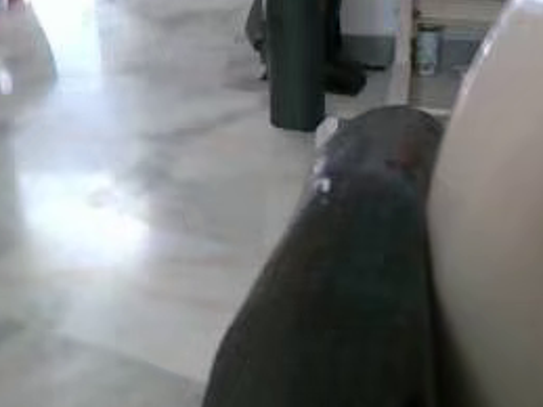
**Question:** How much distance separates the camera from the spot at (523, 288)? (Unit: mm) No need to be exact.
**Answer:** around 62 millimeters

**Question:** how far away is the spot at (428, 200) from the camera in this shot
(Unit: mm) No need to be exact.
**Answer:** around 68 millimeters

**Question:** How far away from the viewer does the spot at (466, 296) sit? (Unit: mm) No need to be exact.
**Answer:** around 65 millimeters

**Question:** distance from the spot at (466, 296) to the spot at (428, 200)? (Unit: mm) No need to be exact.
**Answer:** around 8 millimeters

